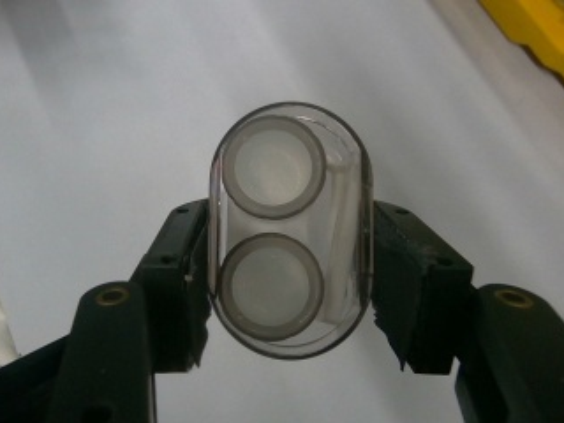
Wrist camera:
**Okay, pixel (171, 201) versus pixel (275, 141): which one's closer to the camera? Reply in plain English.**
It looks like pixel (275, 141) is nearer.

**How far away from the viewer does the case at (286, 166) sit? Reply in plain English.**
Close to 7.8 cm.

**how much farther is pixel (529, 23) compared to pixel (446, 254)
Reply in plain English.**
15.6 cm farther.

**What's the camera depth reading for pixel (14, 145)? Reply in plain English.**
Looks like 24.9 cm.

